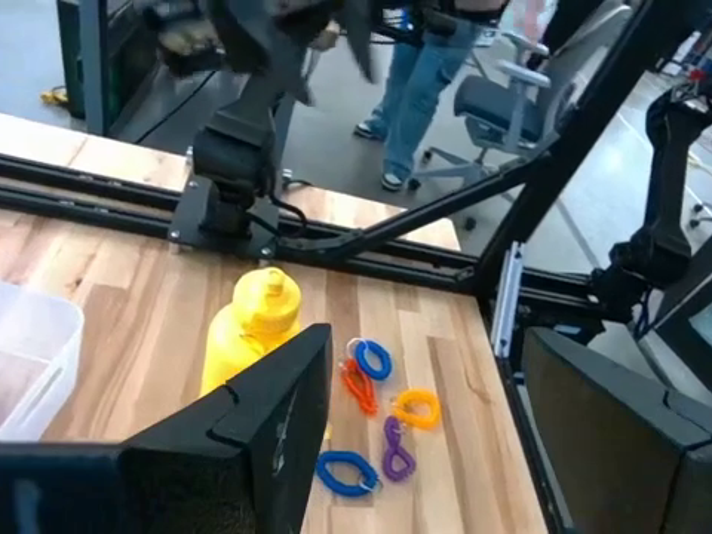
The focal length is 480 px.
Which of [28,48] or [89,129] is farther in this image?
[28,48]

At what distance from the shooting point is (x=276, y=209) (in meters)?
0.656

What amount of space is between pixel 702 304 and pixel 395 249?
2.064 m

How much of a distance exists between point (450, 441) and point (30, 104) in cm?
233.4

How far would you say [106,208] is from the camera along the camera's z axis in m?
0.590

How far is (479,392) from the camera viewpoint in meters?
0.572

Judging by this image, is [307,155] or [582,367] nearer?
[582,367]

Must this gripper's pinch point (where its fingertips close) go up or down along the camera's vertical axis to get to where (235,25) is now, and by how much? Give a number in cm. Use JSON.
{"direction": "up", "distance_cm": 16.0}

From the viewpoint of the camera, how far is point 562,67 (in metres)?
2.023

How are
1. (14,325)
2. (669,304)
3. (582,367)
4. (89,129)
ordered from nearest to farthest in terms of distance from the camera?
(582,367) < (14,325) < (89,129) < (669,304)

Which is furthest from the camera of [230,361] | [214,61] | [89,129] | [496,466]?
[89,129]

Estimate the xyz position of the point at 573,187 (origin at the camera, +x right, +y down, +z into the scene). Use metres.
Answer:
(1.471, -0.535, 3.160)

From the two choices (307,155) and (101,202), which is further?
(307,155)

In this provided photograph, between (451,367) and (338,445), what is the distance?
0.612 ft

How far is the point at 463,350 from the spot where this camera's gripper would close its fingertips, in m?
0.529

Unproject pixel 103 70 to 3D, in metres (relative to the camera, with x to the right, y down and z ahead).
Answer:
(-0.779, -0.608, 1.532)

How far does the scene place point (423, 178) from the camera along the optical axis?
2541 mm

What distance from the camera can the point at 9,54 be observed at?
2323 millimetres

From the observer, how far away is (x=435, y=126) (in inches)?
119.87

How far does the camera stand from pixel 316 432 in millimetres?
93

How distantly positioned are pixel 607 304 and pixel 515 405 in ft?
0.980

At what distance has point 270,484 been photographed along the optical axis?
68mm

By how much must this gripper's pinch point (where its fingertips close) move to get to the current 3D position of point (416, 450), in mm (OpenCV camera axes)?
(46, 169, 381)

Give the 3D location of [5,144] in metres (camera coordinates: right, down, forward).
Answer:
(-0.443, -0.155, 0.634)

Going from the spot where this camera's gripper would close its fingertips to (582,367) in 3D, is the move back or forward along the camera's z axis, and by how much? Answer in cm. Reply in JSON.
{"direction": "back", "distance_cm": 2.8}

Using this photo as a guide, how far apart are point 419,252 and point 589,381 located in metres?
0.635

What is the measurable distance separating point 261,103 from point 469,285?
1.214ft
